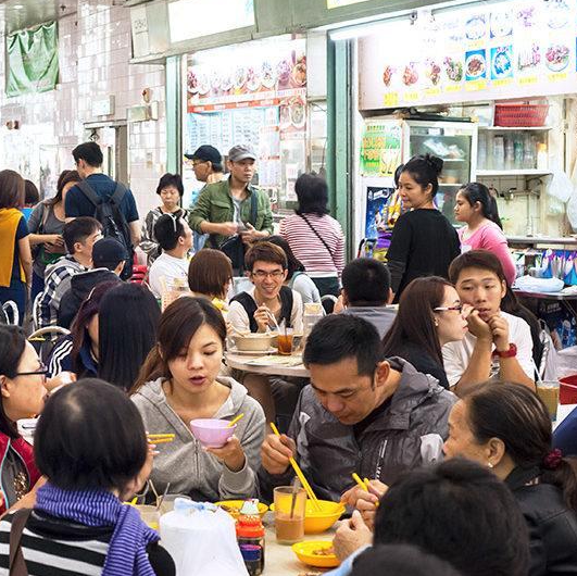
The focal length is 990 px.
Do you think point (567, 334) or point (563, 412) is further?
point (567, 334)

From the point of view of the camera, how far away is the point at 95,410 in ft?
7.46

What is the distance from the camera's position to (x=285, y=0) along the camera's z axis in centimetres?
950

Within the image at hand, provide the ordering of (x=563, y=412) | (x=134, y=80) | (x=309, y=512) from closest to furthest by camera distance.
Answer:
(x=309, y=512) → (x=563, y=412) → (x=134, y=80)

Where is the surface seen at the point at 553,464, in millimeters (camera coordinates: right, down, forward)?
(691, 460, 2587)

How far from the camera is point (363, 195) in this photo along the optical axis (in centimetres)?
933

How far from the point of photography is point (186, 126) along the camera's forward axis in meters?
12.1

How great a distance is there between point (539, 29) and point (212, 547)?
6.46 metres

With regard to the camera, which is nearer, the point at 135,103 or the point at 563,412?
the point at 563,412

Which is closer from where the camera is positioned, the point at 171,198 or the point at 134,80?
the point at 171,198

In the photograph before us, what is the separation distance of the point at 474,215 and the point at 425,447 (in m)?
4.65

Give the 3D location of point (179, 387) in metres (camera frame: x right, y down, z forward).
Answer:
(-0.40, 0.37, 3.67)

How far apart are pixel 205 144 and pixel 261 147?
1.42m

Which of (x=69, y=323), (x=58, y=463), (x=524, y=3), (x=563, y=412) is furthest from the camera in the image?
(x=524, y=3)

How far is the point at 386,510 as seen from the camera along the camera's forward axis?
5.31ft

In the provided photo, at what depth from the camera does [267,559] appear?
2.89m

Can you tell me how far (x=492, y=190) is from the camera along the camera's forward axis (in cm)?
1025

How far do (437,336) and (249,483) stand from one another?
1.42 meters

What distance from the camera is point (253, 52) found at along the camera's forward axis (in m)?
10.7

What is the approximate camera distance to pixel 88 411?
7.45 feet

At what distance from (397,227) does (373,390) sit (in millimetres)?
3556

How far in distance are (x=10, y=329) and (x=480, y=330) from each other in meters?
2.24

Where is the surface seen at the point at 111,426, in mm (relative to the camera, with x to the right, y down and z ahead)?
(-406, 318, 2269)
